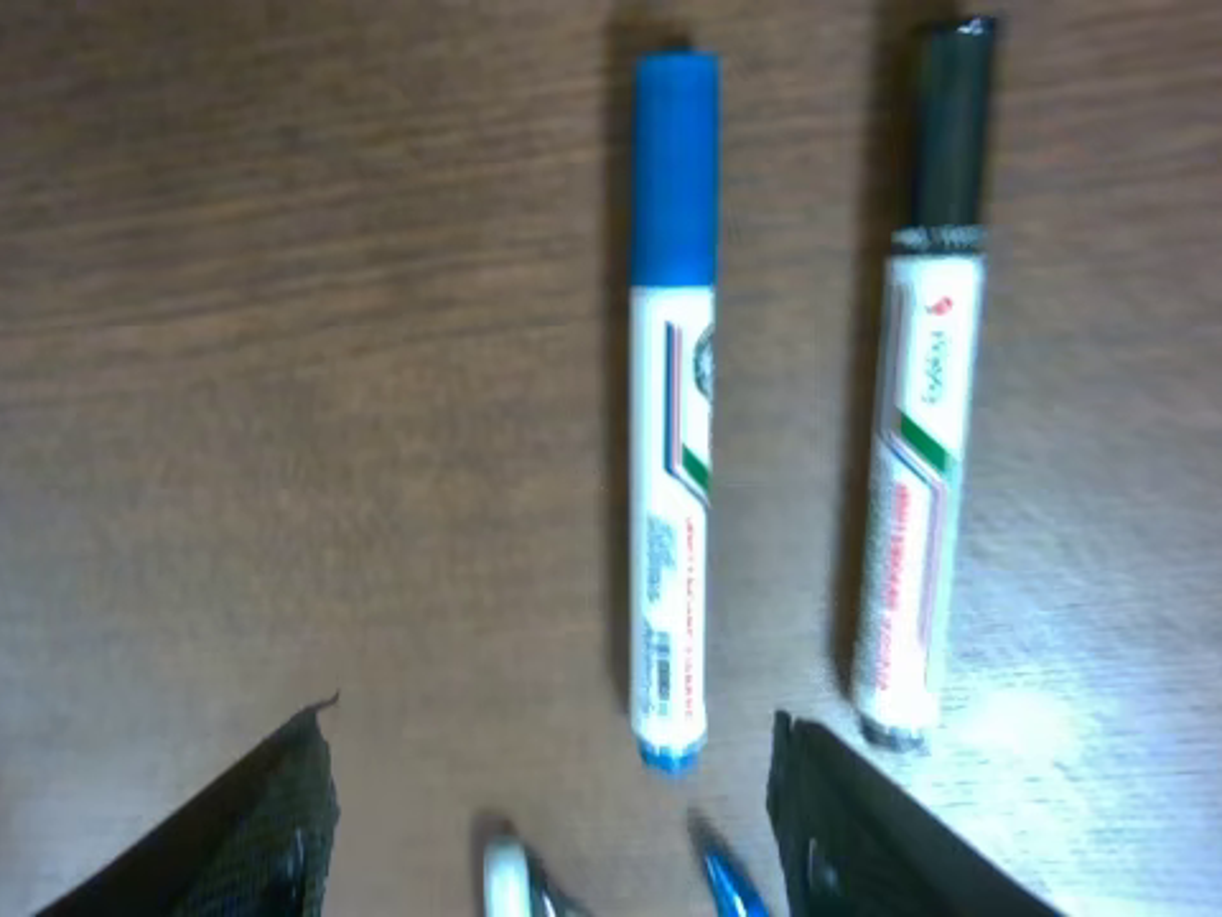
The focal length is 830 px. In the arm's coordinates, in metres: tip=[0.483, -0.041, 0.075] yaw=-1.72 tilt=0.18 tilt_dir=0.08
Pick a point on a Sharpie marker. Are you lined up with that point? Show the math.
Sharpie marker: pixel (675, 80)
Spot straight below the gripper: (575, 520)
Error right in the image ≈ 0.017 m
Error up in the image ≈ 0.083 m
Image right, in the arm's axes = (cos(yaw), sin(yaw)) = (cos(-1.72), sin(-1.72)) = (-0.149, -0.989)
Image up, in the arm's axes = (-sin(yaw), cos(yaw)) = (0.989, -0.149)
Move = error right × image right + error up × image up = 0.017 × (-0.149, -0.989) + 0.083 × (0.989, -0.149) = (0.080, -0.029) m
Target = tip + move = (0.483, -0.041) + (0.080, -0.029) = (0.563, -0.070) m
Distance to move = √(0.080² + (-0.029)²) = 0.085 m
Lined up (within 0.02 m)? 0.085 ≥ 0.02, so no
